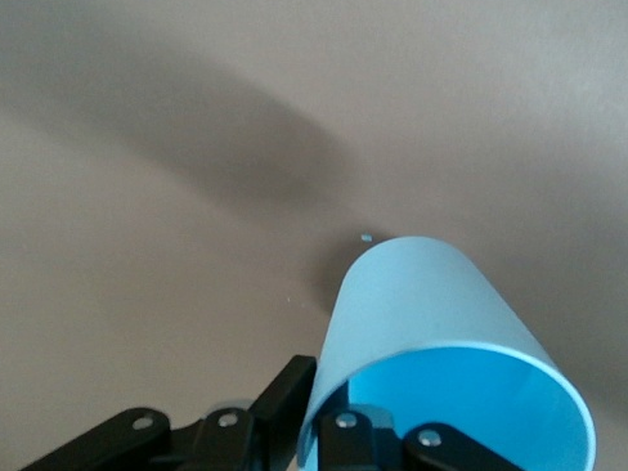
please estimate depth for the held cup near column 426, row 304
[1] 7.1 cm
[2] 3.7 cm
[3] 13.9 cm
3
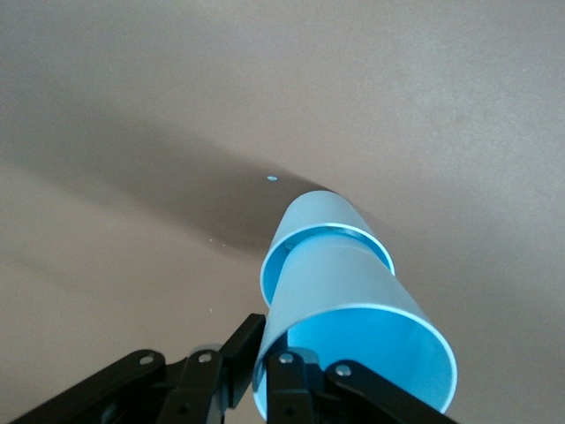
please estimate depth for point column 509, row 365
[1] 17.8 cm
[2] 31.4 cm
2
